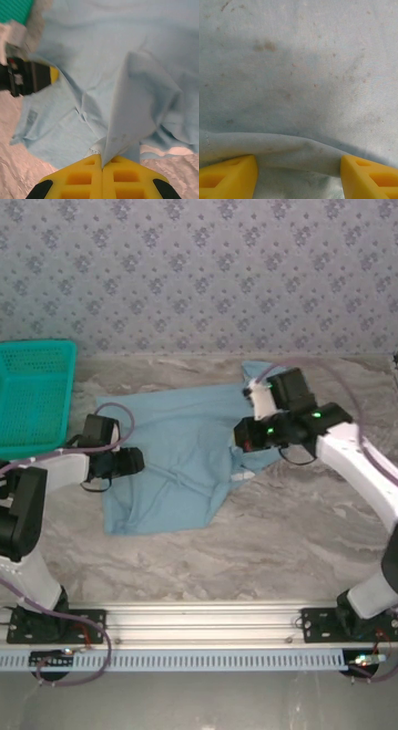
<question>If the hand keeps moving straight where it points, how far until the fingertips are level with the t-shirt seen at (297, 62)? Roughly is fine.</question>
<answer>3 cm</answer>
